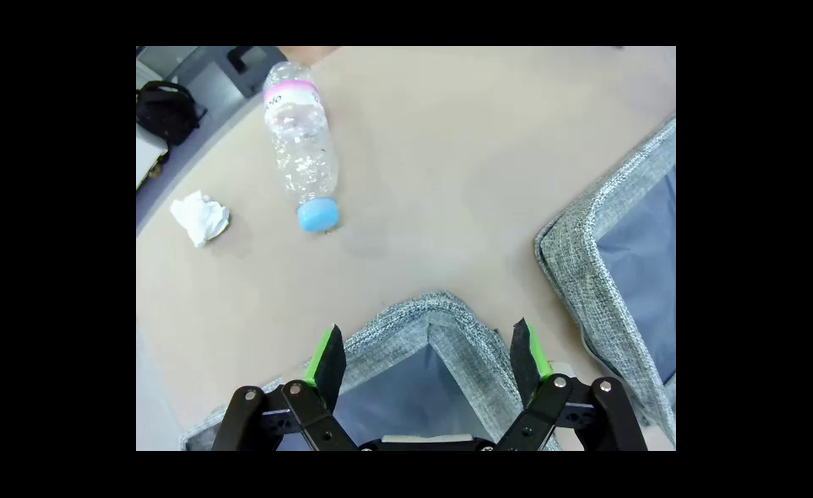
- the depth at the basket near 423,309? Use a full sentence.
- The basket near 423,309 appears at a camera distance of 0.165 m.
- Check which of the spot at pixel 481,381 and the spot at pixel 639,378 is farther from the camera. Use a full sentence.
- Of the spot at pixel 481,381 and the spot at pixel 639,378, the one with the larger depth is the spot at pixel 481,381.
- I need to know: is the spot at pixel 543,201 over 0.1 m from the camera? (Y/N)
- Y
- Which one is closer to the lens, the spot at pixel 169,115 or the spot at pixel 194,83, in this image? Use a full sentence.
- Between the spot at pixel 169,115 and the spot at pixel 194,83, the one more in the foreground is the spot at pixel 169,115.
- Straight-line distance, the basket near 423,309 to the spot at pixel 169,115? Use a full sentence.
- The basket near 423,309 and the spot at pixel 169,115 are 1.998 m apart.
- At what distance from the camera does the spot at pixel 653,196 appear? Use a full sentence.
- In camera coordinates, the spot at pixel 653,196 has a depth of 0.207 m.
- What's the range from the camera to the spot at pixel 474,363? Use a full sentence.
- As far as I can tell, the spot at pixel 474,363 is 0.219 m from the camera.
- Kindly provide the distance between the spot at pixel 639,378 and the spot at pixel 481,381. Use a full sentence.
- The distance from the spot at pixel 639,378 to the spot at pixel 481,381 is 0.120 m.
